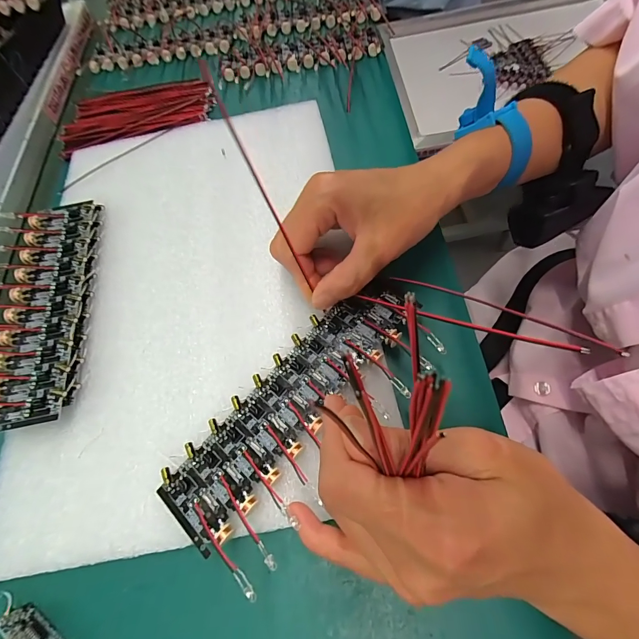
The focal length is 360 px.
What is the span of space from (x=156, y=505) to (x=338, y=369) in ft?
0.37

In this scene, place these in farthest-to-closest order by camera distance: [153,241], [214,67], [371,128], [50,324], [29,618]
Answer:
[214,67], [371,128], [153,241], [50,324], [29,618]

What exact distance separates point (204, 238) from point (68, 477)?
0.16 m

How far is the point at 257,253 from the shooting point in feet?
0.80

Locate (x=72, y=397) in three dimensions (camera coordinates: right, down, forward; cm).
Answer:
(-14.2, 4.5, 20.7)

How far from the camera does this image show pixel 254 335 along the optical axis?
0.22 meters

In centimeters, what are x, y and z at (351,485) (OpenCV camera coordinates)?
(1.0, 5.2, 11.2)

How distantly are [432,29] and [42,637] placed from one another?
110.3 centimetres

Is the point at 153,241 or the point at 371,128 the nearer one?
the point at 153,241

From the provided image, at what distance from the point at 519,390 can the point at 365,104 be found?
282 millimetres

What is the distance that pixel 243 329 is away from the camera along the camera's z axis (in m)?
0.22

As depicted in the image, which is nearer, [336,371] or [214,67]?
[336,371]

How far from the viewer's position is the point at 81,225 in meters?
0.26

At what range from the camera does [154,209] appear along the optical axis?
0.27m

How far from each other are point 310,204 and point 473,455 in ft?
0.43

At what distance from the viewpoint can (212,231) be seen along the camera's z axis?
0.26 meters

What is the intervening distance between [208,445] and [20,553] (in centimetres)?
10.1

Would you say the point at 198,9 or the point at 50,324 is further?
the point at 198,9

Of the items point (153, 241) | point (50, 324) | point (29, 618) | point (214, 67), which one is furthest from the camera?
point (214, 67)

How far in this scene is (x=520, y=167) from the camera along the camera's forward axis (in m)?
0.23

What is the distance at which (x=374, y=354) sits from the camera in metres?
0.19

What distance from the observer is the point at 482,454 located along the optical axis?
122mm

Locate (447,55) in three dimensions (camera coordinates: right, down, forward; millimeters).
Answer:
(276, -568, 777)
